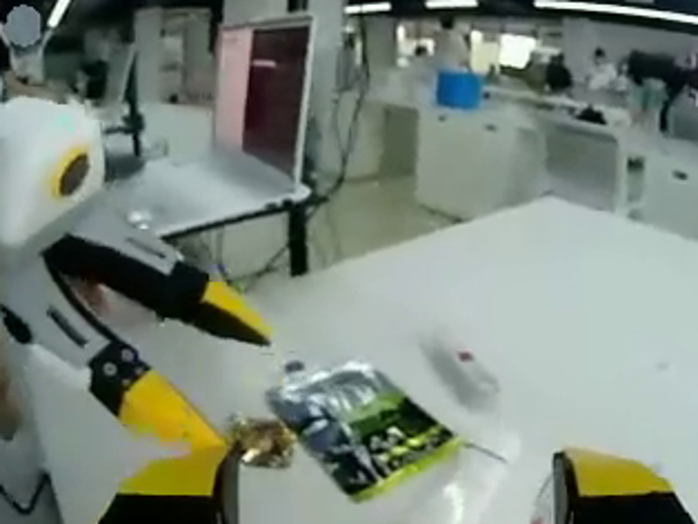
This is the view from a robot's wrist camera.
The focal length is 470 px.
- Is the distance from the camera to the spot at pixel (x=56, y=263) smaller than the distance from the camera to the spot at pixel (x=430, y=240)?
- yes
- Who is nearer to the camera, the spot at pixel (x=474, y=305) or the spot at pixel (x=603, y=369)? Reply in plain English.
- The spot at pixel (x=603, y=369) is closest.
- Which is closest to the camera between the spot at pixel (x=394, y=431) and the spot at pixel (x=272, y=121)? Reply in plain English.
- Pretty sure it's the spot at pixel (x=394, y=431).
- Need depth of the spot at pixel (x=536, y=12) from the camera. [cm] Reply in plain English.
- About 463.7 centimeters from the camera.
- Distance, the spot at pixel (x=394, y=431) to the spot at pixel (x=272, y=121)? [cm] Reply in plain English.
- The distance is about 46.8 centimeters.
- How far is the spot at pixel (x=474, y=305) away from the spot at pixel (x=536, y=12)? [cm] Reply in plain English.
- I get 537.2 centimeters.
